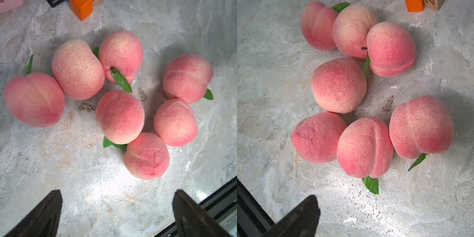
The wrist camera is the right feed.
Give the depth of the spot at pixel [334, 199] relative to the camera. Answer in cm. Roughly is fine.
28 cm
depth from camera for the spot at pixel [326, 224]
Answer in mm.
282 mm
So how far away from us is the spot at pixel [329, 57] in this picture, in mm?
353 mm
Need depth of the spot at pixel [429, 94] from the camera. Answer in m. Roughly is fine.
0.24 m
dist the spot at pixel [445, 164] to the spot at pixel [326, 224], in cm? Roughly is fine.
20 cm
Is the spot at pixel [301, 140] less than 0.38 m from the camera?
yep
